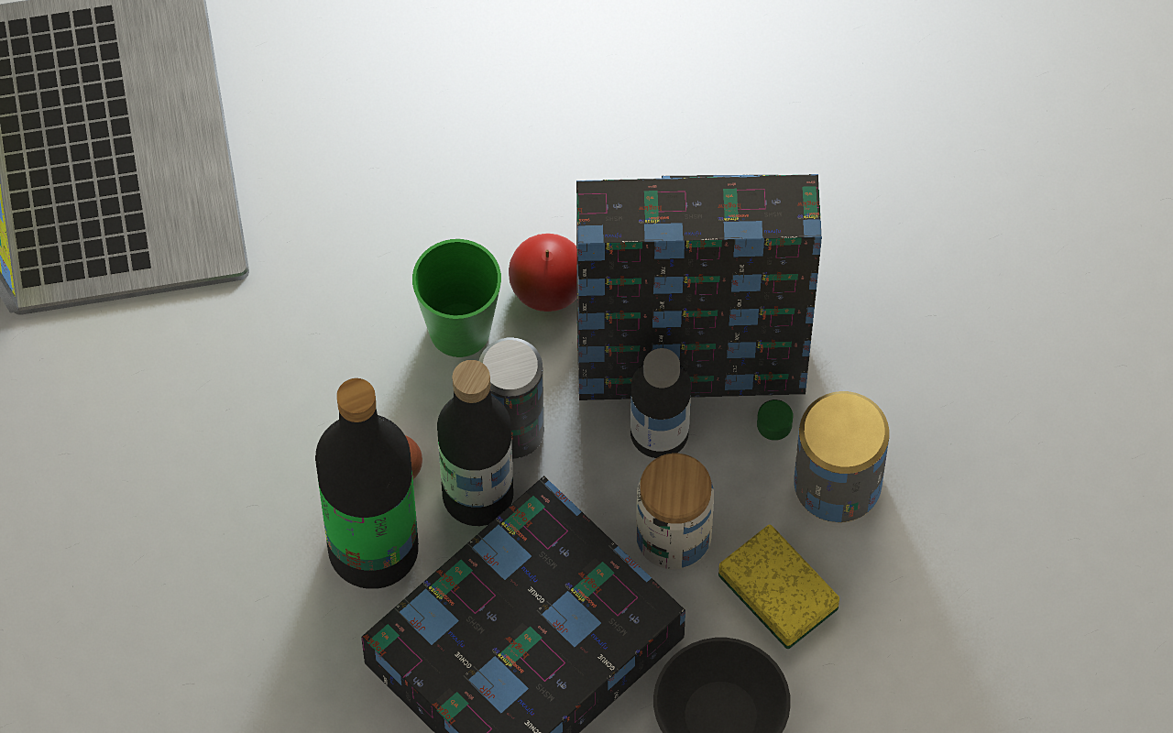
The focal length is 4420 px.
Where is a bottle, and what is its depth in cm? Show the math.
Pixel: (475, 449)
Endpoints: (438, 444), (511, 441)
Size in pixels = √((511 - 438)² + (444 - 441)²) = 73 px
True size ≈ 5.9 cm
Depth = focal length · true size / size in pixels = 4420 · 5.9 / 73 = 357.2 cm
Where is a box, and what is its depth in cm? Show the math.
Pixel: (525, 626)
Endpoints: (426, 724), (619, 548)
Size in pixels = √((619 - 426)² + (724 - 548)²) = 261 px
True size ≈ 21.4 cm
Depth = focal length · true size / size in pixels = 4420 · 21.4 / 261 = 362.4 cm
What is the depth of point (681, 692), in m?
3.632
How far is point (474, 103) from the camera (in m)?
3.877
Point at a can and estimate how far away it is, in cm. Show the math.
Pixel: (840, 456)
Endpoints: (796, 451), (885, 461)
Size in pixels = √((885 - 796)² + (461 - 451)²) = 90 px
True size ≈ 7.3 cm
Depth = focal length · true size / size in pixels = 4420 · 7.3 / 90 = 358.5 cm
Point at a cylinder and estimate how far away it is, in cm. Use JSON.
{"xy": [774, 420], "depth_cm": 372.4}
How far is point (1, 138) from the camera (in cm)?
384.9
